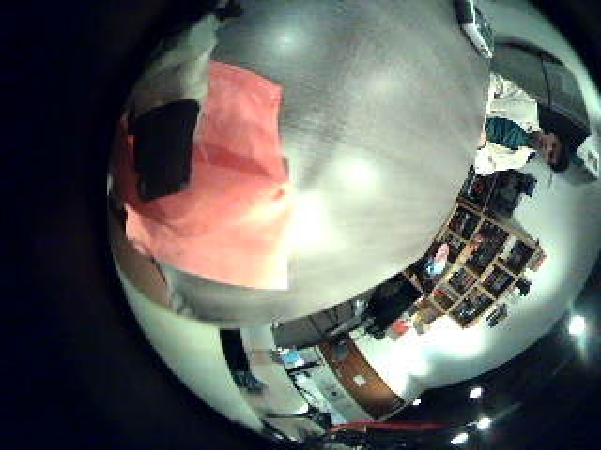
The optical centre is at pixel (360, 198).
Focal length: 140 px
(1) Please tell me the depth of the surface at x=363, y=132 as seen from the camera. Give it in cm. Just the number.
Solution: 14.4
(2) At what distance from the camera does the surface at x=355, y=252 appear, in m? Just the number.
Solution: 0.230
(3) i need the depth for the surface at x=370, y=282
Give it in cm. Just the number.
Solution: 32.3
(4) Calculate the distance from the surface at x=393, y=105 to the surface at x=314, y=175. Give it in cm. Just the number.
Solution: 12.3
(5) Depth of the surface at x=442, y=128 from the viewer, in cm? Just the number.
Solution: 21.6
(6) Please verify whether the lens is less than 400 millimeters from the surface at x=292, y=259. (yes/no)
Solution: Yes.
